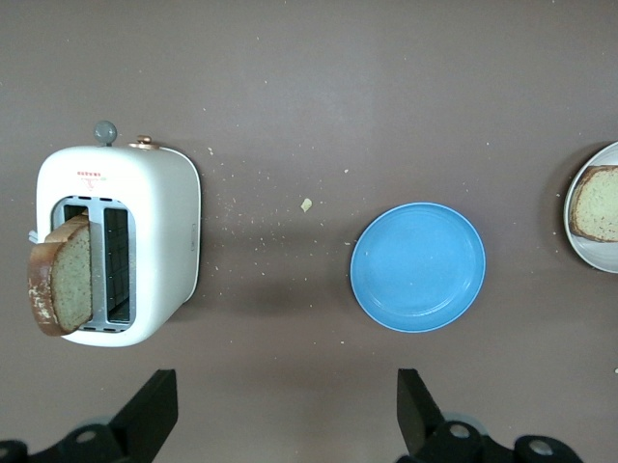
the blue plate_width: 198 mm.
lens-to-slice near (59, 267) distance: 347 mm.
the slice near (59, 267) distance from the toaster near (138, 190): 103 mm.
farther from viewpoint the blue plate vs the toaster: The blue plate.
